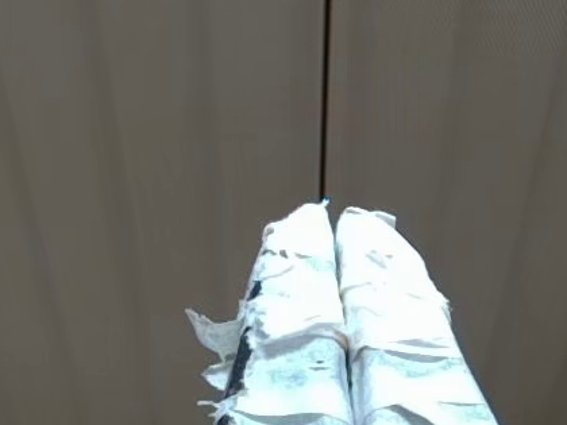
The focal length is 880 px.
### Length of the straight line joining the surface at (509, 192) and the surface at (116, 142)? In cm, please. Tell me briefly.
Looks like 19.5 cm.

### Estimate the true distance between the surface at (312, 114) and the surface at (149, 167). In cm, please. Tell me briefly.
approx 8.2 cm

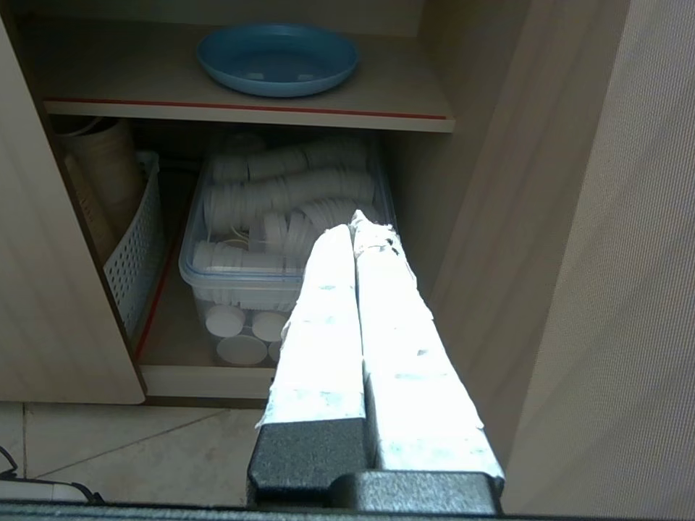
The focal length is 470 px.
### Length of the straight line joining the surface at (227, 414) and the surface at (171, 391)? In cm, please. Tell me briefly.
Looks like 10.4 cm.

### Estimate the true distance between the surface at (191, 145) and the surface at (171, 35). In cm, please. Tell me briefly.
approx 32.6 cm

